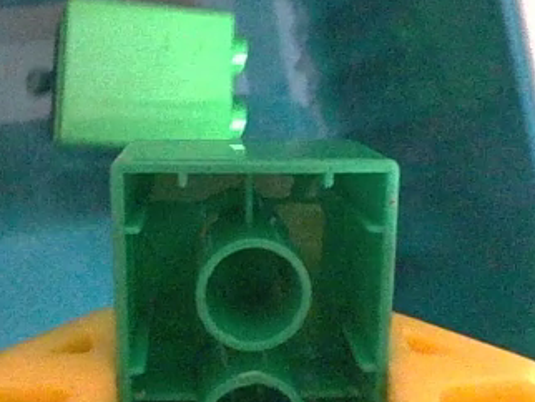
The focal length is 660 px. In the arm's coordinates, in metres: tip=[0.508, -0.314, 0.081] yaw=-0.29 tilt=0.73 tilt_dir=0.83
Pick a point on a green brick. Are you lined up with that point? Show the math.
Green brick: at (145, 72)
Going straight down, the gripper lands at: (242, 347)
Gap right in the picture ≈ -0.004 m
Gap up in the picture ≈ 0.051 m
Picture right, in the arm's axes = (cos(yaw), sin(yaw)) = (cos(-0.29), sin(-0.29)) = (0.958, -0.286)
Picture up, in the arm's axes = (-sin(yaw), cos(yaw)) = (0.286, 0.958)
Move = gap right × picture right + gap up × picture up = -0.004 × (0.958, -0.286) + 0.051 × (0.286, 0.958) = (0.011, 0.050) m
New position = tip + move = (0.508, -0.314) + (0.011, 0.050) = (0.519, -0.264) m
Length of the move = √(0.011² + 0.050²) = 0.051 m
Lined up (within 0.02 m)? 0.051 ≥ 0.02, so no
